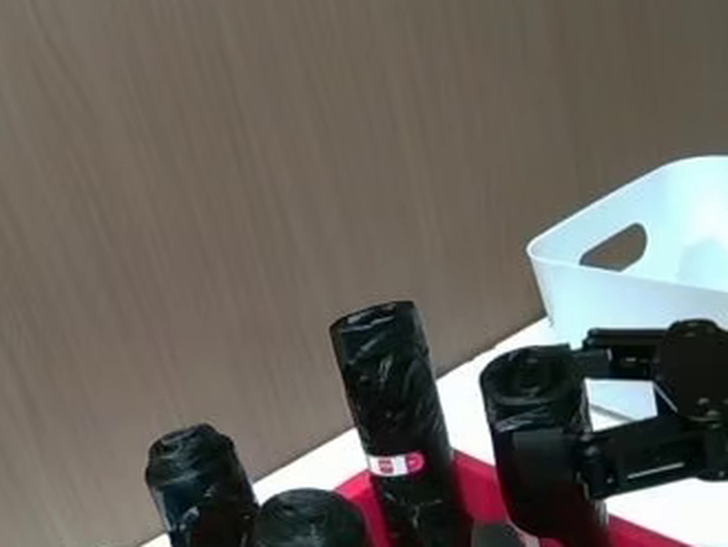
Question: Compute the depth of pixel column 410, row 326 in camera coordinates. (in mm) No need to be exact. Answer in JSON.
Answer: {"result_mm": 442}

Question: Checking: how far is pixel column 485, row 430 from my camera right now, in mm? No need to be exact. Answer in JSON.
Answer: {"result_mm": 639}

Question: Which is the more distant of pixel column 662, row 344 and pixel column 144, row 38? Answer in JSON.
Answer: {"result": "pixel column 144, row 38"}

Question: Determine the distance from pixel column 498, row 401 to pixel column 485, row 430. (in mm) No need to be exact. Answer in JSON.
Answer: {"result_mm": 294}

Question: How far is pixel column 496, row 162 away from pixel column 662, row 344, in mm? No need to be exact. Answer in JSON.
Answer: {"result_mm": 361}

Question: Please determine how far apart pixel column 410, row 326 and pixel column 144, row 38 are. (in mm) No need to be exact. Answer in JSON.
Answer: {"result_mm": 254}

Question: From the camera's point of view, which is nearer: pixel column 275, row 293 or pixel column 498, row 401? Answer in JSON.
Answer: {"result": "pixel column 498, row 401"}

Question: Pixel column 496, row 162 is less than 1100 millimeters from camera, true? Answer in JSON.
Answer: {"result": true}

